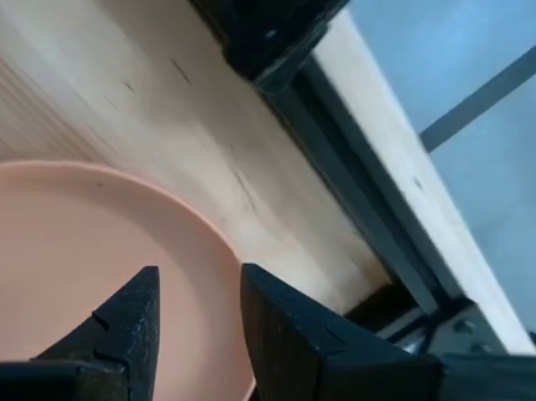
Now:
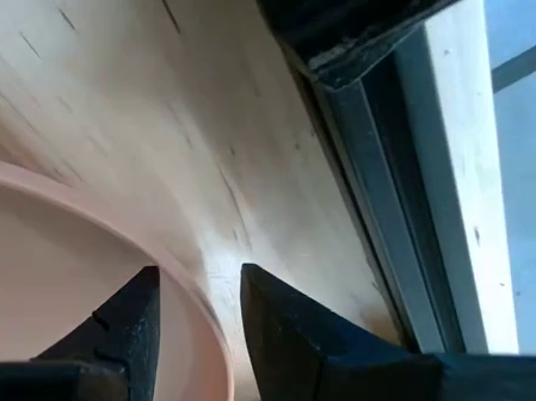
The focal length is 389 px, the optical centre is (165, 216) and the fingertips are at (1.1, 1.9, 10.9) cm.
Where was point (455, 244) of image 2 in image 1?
[393, 194]
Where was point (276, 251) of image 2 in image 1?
[275, 214]
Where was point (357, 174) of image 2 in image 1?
[311, 149]
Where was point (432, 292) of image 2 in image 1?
[396, 236]
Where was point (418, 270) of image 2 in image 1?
[378, 216]
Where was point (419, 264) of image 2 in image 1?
[377, 211]
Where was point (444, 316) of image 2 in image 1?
[416, 260]
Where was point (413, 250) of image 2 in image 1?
[368, 201]
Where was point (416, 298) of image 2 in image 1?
[387, 244]
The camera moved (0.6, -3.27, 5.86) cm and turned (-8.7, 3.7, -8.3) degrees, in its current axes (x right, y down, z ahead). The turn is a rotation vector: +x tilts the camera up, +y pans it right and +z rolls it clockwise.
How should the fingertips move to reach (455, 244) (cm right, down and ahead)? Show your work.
In image 1: (393, 194)
Lens distortion: small
Corrected for the turn = (393, 194) rotated by (8.7, -3.7, 8.3) degrees = (368, 167)
Shift in x = 368 − 455 = -87 px
Pixels from centre = 368 − 165 = 203 px
Depth = (focal length × move right − pixels from centre × move ahead) / shift = (389 × 0.6 − 203 × 5.86) / (-87) = (233.4 − 1189.58) / (-87) = -956.18 / (-87) = 11.0 cm
Right of the camera = (x − centre x) × depth / focal length = (455 − 165) × 11.0 / 389 = 8.2 cm
Down from the camera = (y − centre y) × depth / focal length = (244 − 216) × 11.0 / 389 = 0.8 cm
Offset = (right, down, depth) − fingertips = (8.2, 0.8, 11.0) − (1.1, 1.9, 10.9) = (7.1, -1.1, 0.1) cm
Between the fingers? no
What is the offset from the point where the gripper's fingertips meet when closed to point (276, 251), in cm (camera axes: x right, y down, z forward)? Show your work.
In image 1: (275, 214)
Lens distortion: small
Corrected for the turn = (275, 214) rotated by (8.7, -3.7, 8.3) degrees = (253, 169)
Shift in y = 169 − 251 = -82 px
Pixels from centre = 169 − 216 = -47 px
Depth = (focal length × move down − pixels from centre × move ahead) / shift = (389 × (-3.27) − (-47) × 5.86) / (-82) = (-1272.03 − (-275.42)) / (-82) = -996.61 / (-82) = 12.2 cm
Right of the camera = (x − centre x) × depth / focal length = (276 − 165) × 12.2 / 389 = 3.5 cm
Down from the camera = (y − centre y) × depth / focal length = (251 − 216) × 12.2 / 389 = 1.1 cm
Offset = (right, down, depth) − fingertips = (3.5, 1.1, 12.2) − (1.1, 1.9, 10.9) = (2.4, -0.8, 1.3) cm
Between the fingers? maybe
